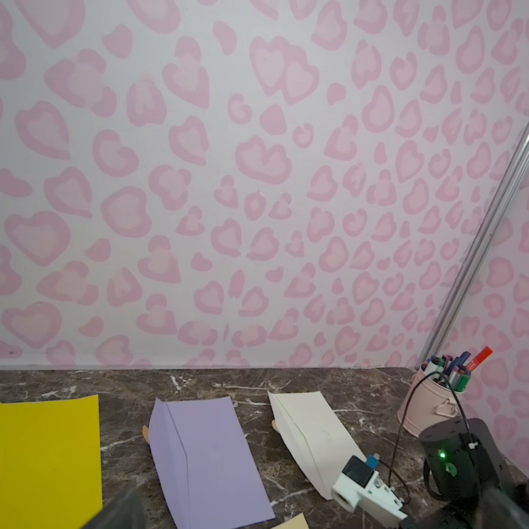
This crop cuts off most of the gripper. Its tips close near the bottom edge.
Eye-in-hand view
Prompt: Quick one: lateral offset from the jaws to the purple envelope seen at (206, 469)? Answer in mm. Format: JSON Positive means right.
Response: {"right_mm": -136}

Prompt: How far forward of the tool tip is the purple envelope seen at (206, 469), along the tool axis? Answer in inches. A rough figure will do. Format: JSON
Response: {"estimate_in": 10}

